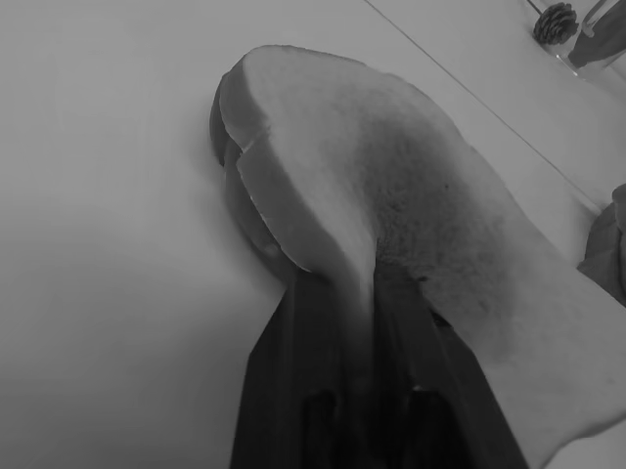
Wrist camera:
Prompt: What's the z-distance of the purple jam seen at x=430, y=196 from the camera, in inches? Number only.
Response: 4.7

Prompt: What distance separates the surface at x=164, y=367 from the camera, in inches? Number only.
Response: 3.7

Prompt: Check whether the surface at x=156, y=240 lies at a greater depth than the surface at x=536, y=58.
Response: no

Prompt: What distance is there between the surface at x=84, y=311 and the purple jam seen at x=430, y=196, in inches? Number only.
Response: 3.9

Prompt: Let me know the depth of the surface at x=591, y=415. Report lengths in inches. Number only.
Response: 4.0

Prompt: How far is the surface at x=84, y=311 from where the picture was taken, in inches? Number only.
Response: 3.6

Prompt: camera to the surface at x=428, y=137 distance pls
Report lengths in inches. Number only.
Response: 5.3

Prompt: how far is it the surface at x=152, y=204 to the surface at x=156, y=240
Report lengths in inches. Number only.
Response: 0.5

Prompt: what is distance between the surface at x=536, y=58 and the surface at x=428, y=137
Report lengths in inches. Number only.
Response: 14.4

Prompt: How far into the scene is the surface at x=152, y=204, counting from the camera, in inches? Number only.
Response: 4.3

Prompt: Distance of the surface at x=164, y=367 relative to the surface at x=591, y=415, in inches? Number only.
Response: 4.4

